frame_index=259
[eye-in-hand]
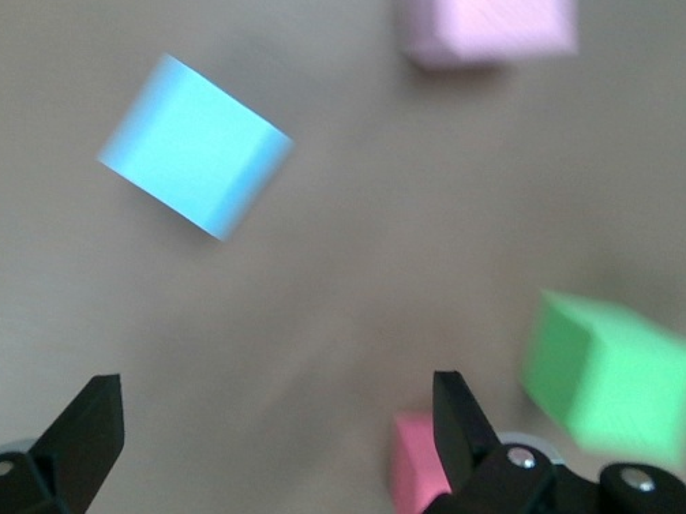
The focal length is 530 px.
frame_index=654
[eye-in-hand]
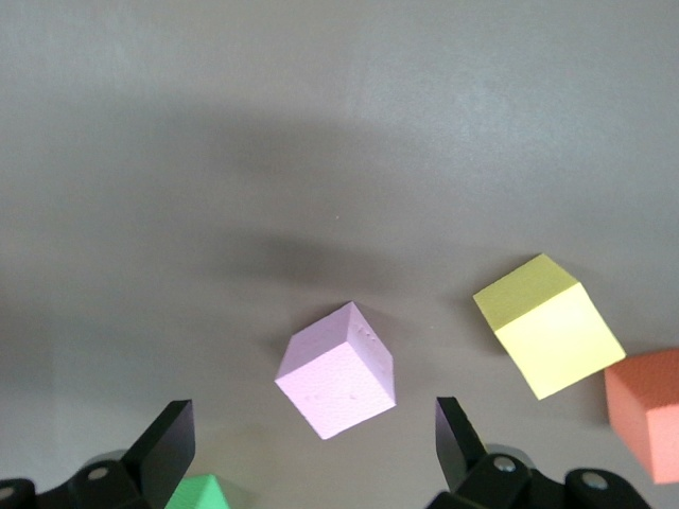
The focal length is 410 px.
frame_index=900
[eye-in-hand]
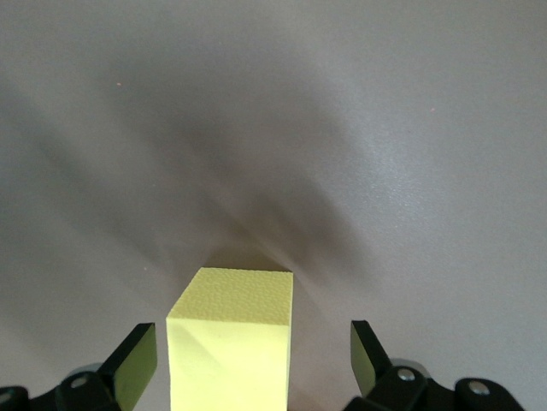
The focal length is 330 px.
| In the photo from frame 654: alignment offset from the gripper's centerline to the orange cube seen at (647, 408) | Right by 21.5 cm, down by 5.4 cm. |
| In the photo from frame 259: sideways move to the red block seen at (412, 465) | Right by 7.2 cm. |
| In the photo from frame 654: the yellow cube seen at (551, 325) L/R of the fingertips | Right. |
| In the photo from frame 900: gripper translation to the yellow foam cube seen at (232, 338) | Left by 1.0 cm, down by 0.2 cm, back by 0.8 cm. |
